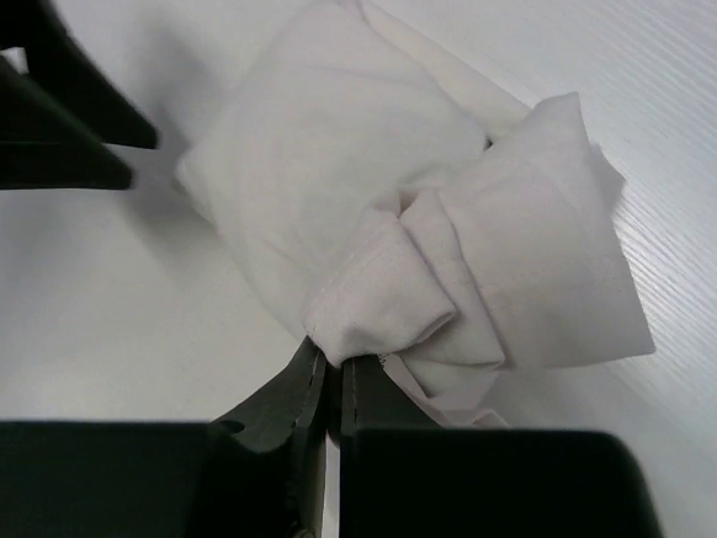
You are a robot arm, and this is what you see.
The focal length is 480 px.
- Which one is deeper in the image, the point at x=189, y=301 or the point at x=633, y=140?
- The point at x=189, y=301
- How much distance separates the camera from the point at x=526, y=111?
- 27.3 cm
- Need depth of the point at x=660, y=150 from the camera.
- 25.0 cm
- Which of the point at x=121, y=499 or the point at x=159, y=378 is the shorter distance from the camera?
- The point at x=121, y=499
